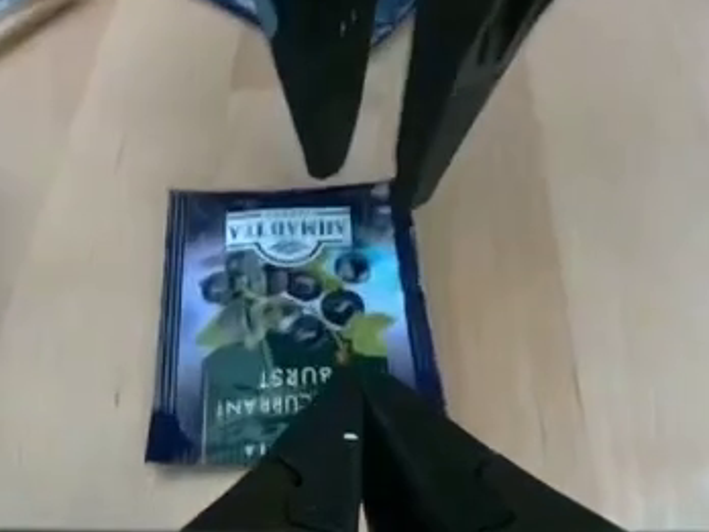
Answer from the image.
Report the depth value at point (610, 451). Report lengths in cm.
14.9 cm
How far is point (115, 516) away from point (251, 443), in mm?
33 mm
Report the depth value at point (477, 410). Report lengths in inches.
6.0 in
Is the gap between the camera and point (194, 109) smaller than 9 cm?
No
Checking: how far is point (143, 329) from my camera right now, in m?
0.162 m
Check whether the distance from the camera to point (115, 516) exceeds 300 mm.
No
